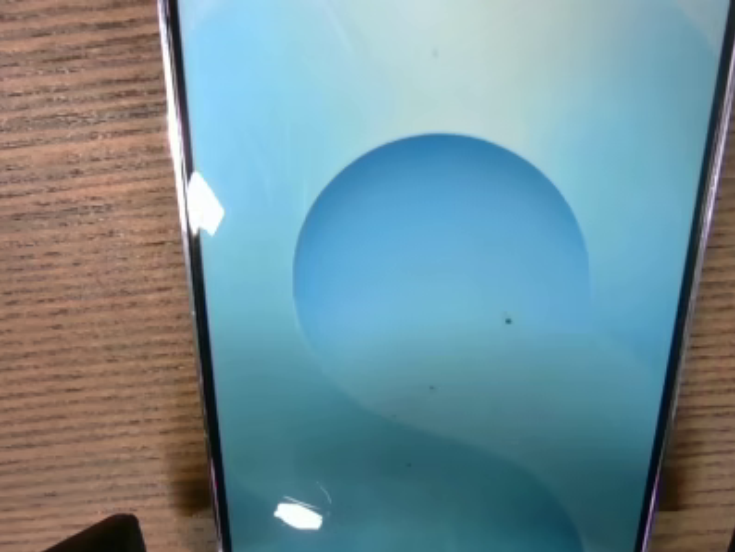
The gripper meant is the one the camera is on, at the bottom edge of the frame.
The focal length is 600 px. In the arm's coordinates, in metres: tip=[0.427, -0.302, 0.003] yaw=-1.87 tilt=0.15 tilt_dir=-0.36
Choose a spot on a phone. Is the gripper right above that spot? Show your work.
Phone: at (447, 154)
Spot straight below the gripper: (435, 533)
Gap right in the picture: about 0.000 m
Gap up in the picture: about 0.060 m
Picture right, in the arm's axes = (cos(yaw), sin(yaw)) = (cos(-1.87), sin(-1.87)) = (-0.295, -0.956)
Picture up, in the arm's axes = (-sin(yaw), cos(yaw)) = (0.956, -0.295)
Move = gap right * picture right + gap up * picture up = 0.000 * (-0.295, -0.956) + 0.060 * (0.956, -0.295) = (0.057, -0.018) m
Target = tip + move = (0.427, -0.302) + (0.057, -0.018) = (0.484, -0.320) m
Length of the move = sqrt(0.057^2 + (-0.018)^2) = 0.060 m
Lined up (within 0.02 m)? 0.060 >= 0.02, so no
